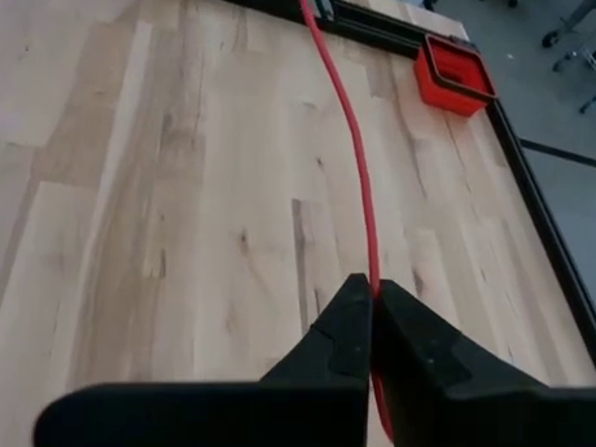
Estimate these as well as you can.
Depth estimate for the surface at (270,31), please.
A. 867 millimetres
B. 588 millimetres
B. 588 millimetres
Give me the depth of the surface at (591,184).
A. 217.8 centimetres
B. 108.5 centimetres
A. 217.8 centimetres
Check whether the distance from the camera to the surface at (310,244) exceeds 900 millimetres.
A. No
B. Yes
A. No
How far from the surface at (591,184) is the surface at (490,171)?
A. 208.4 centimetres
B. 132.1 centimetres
A. 208.4 centimetres
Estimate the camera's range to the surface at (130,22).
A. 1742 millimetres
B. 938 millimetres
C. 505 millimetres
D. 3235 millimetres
C. 505 millimetres
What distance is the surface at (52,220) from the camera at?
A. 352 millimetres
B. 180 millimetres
A. 352 millimetres
